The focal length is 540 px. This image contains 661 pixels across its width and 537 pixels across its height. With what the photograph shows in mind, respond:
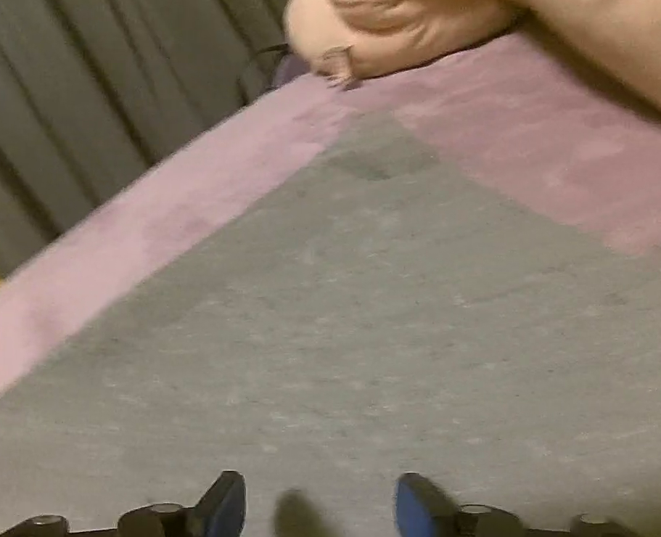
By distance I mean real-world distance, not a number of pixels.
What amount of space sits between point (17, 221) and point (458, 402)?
1.22 metres

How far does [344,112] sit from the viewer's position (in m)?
0.38

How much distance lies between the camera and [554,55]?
351 millimetres

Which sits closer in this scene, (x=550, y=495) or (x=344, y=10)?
(x=550, y=495)

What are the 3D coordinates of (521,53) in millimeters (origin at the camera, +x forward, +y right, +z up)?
(368, 142, 167)

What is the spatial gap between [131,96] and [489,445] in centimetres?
124.6

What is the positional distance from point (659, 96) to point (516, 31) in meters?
0.19

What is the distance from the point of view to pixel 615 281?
0.19m

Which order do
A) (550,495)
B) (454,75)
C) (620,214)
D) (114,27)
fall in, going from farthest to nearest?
(114,27), (454,75), (620,214), (550,495)

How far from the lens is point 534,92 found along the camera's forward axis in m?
0.32

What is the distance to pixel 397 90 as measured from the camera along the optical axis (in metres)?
0.38

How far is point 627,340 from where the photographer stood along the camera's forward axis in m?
0.17

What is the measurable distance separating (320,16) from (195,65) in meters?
0.93

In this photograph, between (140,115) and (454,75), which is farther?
(140,115)

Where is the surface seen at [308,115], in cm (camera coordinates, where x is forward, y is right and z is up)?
(40.5, -1.6, 11.9)

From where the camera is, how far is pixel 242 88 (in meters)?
1.32

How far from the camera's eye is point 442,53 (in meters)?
0.40

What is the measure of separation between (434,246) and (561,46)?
24.2 centimetres

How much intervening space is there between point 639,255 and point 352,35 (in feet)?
0.96

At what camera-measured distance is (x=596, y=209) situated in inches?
8.63

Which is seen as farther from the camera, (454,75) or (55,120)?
(55,120)

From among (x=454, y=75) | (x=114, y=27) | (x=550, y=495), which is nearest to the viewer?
(x=550, y=495)

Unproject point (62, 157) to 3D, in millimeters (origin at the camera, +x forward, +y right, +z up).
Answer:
(1140, -620, 280)
